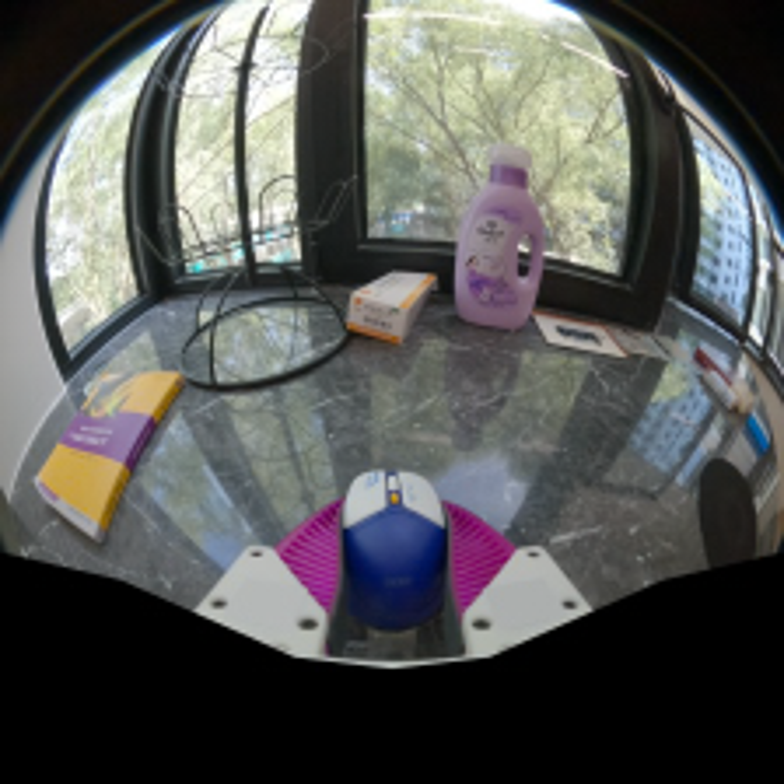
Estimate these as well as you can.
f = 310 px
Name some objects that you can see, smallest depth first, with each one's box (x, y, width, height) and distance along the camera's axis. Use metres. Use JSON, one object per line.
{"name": "white and orange box", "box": [346, 273, 92, 70], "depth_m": 0.354}
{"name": "purple detergent bottle", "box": [455, 144, 87, 185], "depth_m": 0.395}
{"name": "black wire rack", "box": [136, 175, 221, 217], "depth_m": 0.407}
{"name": "white paper card", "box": [536, 312, 90, 45], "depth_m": 0.434}
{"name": "white paper card", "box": [609, 329, 59, 31], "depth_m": 0.437}

